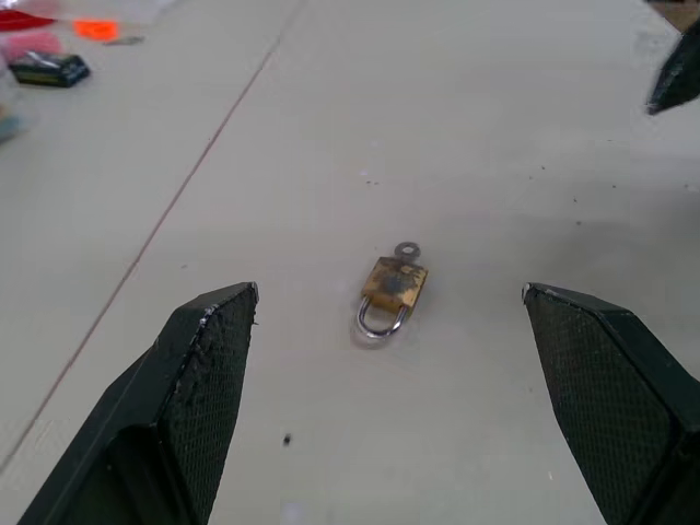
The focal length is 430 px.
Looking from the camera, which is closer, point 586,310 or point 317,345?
point 586,310

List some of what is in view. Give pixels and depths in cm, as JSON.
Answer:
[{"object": "brass padlock", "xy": [391, 295], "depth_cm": 17.8}]

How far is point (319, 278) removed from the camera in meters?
0.191

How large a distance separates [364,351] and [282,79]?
247 mm

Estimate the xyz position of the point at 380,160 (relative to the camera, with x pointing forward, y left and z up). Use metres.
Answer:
(0.253, -0.018, 0.061)

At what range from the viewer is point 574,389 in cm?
8.0

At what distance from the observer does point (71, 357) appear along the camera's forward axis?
16.6 centimetres

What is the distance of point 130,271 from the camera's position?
19.5cm

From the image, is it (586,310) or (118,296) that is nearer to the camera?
(586,310)

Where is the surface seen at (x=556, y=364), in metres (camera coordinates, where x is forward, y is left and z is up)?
(0.089, -0.043, -0.021)

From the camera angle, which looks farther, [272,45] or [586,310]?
[272,45]

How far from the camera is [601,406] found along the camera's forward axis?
72 millimetres

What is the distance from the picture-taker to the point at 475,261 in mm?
198

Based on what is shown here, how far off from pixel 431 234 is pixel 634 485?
0.505 feet

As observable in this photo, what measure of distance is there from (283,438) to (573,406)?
0.284ft

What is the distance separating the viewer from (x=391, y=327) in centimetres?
17.2

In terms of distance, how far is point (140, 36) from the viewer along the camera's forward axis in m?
0.389
